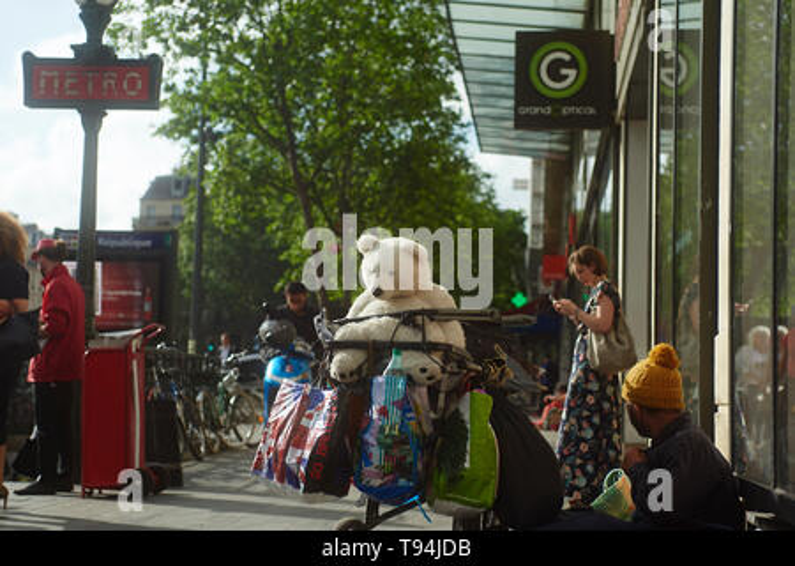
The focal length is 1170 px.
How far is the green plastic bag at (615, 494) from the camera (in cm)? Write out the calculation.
Opposite edges: (618, 468), (618, 519)
Physical size ≈ 21.0 cm
Size in pixels = 519 − 468 = 51 px
Distance = focal length × physical size ÷ size in pixels = 1170 × 21.0 ÷ 51 = 481.8 cm
